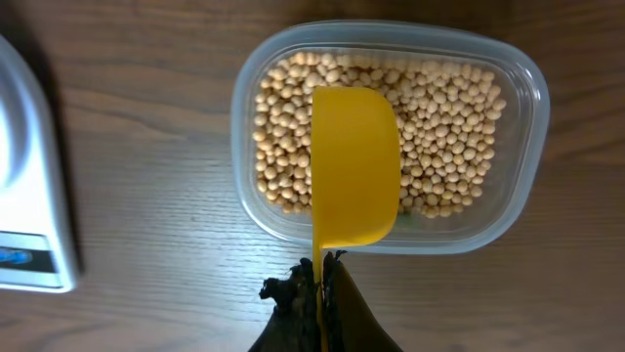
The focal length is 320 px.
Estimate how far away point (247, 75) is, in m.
0.157
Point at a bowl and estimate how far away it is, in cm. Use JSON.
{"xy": [459, 234], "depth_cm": 18.4}
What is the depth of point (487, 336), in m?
0.291
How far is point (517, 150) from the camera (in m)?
0.171
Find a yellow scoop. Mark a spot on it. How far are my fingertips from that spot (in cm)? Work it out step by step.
Where the fingertips would meet: pixel (308, 291), depth ≈ 9.5 cm
Yellow scoop: pixel (354, 152), depth ≈ 10.1 cm
Forward = object depth − fingertip depth = 10.1 − 9.5 = 0.6 cm
Right of the fingertips ≈ 1.5 cm
Down from the fingertips ≈ -4.2 cm
Total distance = √(forward² + right² + down²) = √(0.6² + 1.5² + (-4.2)²) = 4.5 cm
